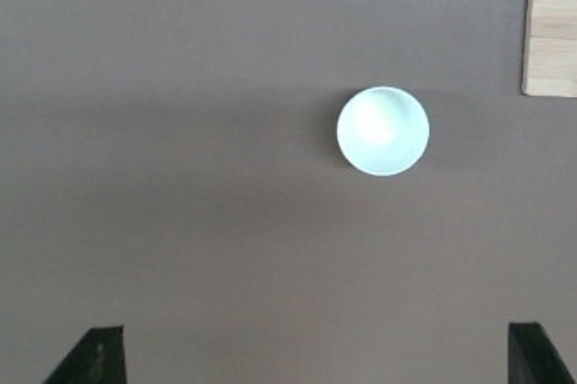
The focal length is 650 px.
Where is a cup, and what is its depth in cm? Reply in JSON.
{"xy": [383, 124], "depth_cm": 59.3}
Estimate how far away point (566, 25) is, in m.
0.601
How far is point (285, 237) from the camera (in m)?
0.638
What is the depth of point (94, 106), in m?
0.621
